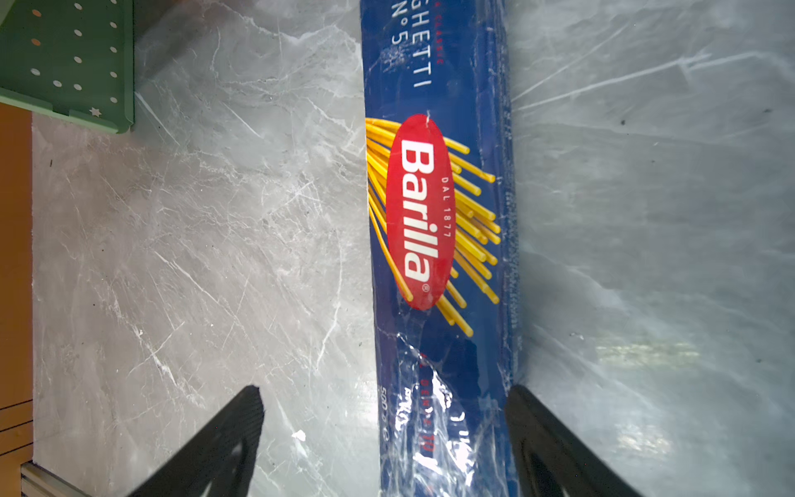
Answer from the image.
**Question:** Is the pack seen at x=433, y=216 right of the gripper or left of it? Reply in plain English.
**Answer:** The side of the gripper that the pack is on is the right.

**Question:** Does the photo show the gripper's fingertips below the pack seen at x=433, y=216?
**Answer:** Yes.

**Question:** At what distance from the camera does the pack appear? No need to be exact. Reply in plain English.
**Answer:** The z-distance from the camera to the pack is 12 cm.

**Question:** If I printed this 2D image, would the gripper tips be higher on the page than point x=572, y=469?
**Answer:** Yes.

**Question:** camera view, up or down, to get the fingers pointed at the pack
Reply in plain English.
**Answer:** For the jaws to point directly at the pack, the camera frame direction is up.

